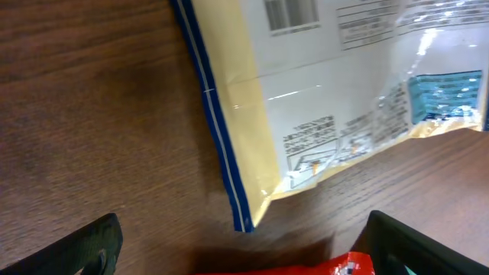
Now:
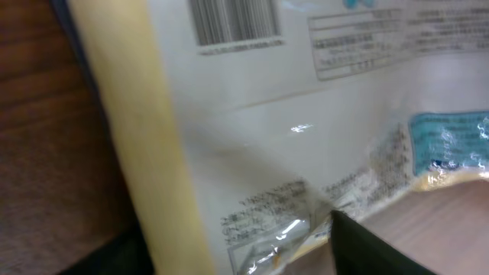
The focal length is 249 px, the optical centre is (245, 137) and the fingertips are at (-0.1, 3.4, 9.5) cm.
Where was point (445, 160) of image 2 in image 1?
[437, 112]
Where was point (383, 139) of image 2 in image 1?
[387, 94]
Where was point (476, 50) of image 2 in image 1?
[460, 23]
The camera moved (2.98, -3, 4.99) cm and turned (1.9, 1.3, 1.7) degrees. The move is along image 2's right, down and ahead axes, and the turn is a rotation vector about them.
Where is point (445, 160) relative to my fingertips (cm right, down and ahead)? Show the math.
In image 1: (437, 112)
Lens distortion: small
Without the rotation = (437, 112) rotated by (-1.9, -1.3, -1.7) degrees = (427, 115)
Parallax in y = 115 - 160 = -45 px
Pixels from centre = 115 - 137 = -22 px
Depth = (focal length · move down - pixels from centre · move ahead) / parallax = (249 · (-3) - (-22) · 4.99) / (-45) = (-747 - (-109.78)) / (-45) = -637.22 / (-45) = 14.2 cm
Right of the camera ≈ 11.6 cm
Down from the camera ≈ 1.3 cm
Offset = (right, down, depth) - fingertips = (11.6, 1.3, 14.2) - (-0.1, 3.4, 9.5) = (11.7, -2.1, 4.7) cm
Would the fingertips close on that exact spot? no
